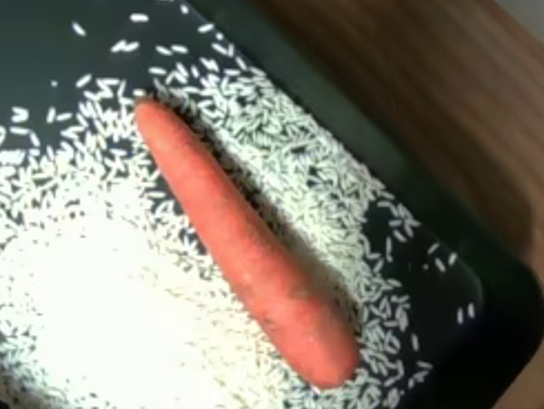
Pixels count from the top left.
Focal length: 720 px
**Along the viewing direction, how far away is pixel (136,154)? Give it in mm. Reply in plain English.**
That's 296 millimetres.

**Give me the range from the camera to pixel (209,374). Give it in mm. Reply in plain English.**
Roughly 304 millimetres.

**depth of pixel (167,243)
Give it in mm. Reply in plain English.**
That's 299 millimetres.

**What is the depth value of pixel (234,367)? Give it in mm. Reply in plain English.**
Approximately 305 millimetres.

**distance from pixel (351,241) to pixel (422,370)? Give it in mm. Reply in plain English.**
Straight line: 66 millimetres.

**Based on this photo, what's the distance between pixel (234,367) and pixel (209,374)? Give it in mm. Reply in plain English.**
They're about 10 millimetres apart.

